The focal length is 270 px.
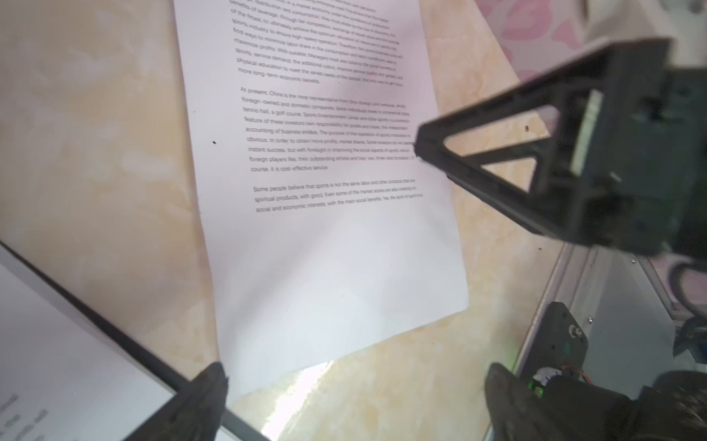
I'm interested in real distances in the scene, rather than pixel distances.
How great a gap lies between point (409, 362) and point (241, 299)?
137 mm

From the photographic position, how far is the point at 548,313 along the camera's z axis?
0.292m

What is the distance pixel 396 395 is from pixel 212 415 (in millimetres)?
156

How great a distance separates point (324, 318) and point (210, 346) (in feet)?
0.230

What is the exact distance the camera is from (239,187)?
0.570 feet

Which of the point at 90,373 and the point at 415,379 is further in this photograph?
the point at 415,379

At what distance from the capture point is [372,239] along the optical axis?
21.3cm

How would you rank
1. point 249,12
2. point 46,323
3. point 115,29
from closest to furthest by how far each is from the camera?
point 46,323, point 115,29, point 249,12

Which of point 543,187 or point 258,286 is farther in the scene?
point 258,286

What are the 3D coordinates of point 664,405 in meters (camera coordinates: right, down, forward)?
(0.216, 0.120, 0.186)

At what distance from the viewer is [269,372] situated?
0.548ft

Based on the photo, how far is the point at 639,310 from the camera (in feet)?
1.254

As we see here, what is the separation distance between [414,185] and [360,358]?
0.456ft

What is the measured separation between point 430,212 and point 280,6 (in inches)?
7.61

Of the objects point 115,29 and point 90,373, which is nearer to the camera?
point 90,373

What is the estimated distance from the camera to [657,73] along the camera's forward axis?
3.42 inches

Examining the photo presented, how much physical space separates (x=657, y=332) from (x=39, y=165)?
687 millimetres

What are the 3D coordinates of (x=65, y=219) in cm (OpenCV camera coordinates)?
(-14.4, 0.0, 13.5)

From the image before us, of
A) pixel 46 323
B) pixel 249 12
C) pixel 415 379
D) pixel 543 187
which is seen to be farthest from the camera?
pixel 415 379

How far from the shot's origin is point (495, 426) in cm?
8.7

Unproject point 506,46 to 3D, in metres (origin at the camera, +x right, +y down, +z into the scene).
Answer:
(0.211, -0.225, 0.375)

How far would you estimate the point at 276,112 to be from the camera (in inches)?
7.53

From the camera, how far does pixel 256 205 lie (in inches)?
6.97
